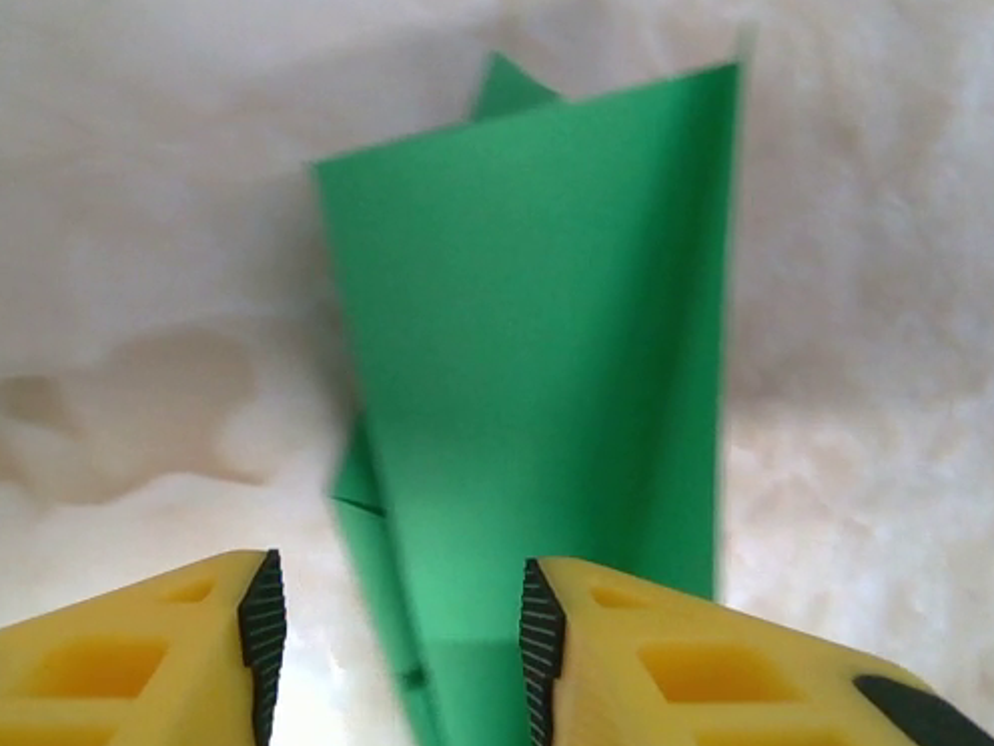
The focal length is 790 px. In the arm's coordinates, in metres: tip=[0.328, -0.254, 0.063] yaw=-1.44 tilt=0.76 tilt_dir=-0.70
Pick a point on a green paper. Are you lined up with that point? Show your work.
Green paper: at (542, 440)
Where the gripper would land, going straight down: (240, 514)
Error right in the picture ≈ 0.050 m
Error up in the picture ≈ 0.012 m
Picture right, in the arm's axes = (cos(yaw), sin(yaw)) = (cos(-1.44), sin(-1.44)) = (0.130, -0.991)
Picture up, in the arm's axes = (-sin(yaw), cos(yaw)) = (0.991, 0.130)
Move = error right · picture right + error up · picture up = 0.050 · (0.130, -0.991) + 0.012 · (0.991, 0.130) = (0.018, -0.048) m
Goal = tip + move = (0.328, -0.254) + (0.018, -0.048) = (0.346, -0.302) m
Length of the move = √(0.018² + (-0.048)²) = 0.051 m
Lined up (within 0.02 m)? 0.051 ≥ 0.02, so no
